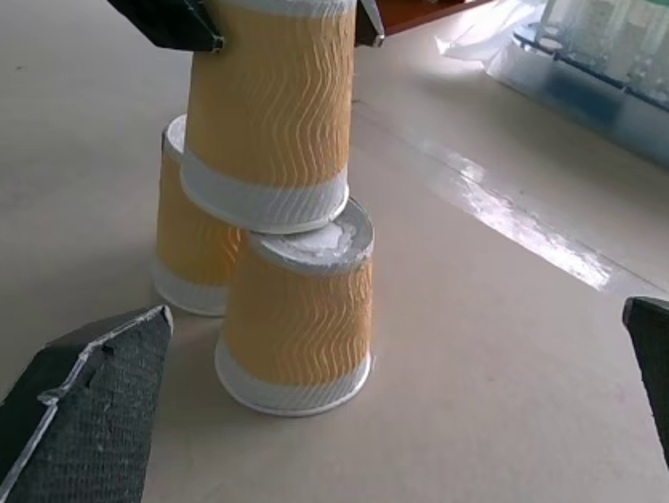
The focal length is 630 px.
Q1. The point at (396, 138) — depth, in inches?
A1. approx. 18.8in

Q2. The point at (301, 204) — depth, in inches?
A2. approx. 9.9in

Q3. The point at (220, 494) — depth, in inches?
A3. approx. 9.8in

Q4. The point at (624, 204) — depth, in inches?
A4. approx. 17.6in

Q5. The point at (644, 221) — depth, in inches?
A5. approx. 17.0in

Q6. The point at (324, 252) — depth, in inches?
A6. approx. 10.0in

